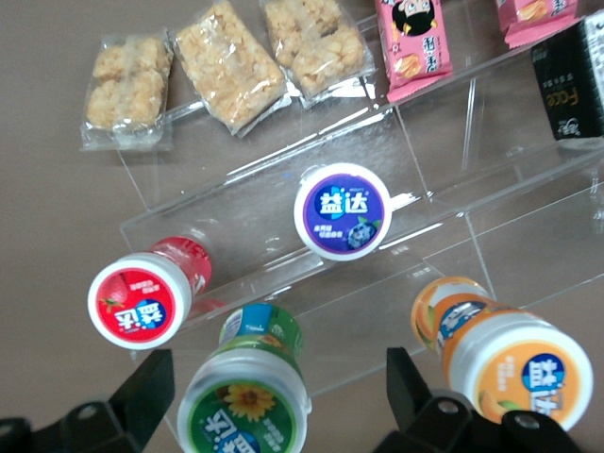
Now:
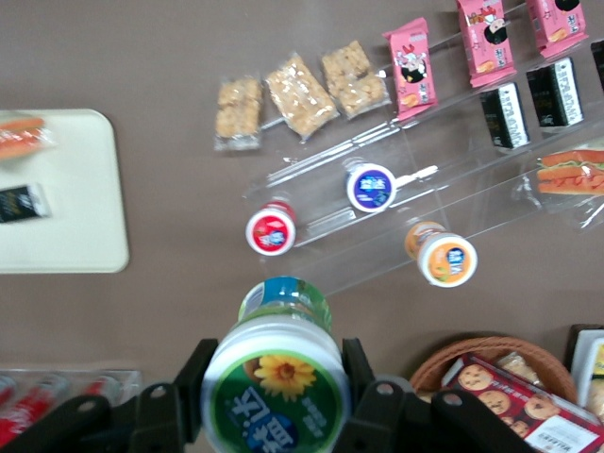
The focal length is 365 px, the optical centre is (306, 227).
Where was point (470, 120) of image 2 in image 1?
[499, 108]
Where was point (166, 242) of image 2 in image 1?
[24, 300]
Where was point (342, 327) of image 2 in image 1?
hidden
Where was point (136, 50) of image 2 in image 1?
out of view
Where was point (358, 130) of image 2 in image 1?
[323, 119]
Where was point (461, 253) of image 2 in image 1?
[556, 366]
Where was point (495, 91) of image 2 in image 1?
[574, 29]
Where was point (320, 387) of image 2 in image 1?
moved
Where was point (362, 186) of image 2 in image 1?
[324, 208]
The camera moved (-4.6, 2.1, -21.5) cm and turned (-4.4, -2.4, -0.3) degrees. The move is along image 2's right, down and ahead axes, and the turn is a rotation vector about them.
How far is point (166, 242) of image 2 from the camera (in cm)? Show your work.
Match in image 1: (24, 300)
Lens distortion: small
Without the rotation = (24, 300) rotated by (4.4, 2.4, 0.3) degrees = (50, 268)
Disparity in x = 50 - 166 = -116 px
Pixels from centre = 50 - 306 = -256 px
Depth = (focal length * move right - pixels from centre * move ahead) / disparity = (365 * (-4.6) - (-256) * (-21.5)) / (-116) = (-1679 - 5504) / (-116) = -7183 / (-116) = 61.9 cm
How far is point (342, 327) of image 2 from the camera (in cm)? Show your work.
Match in image 1: hidden, so can't triangulate
Depth ≈ 63.7 cm
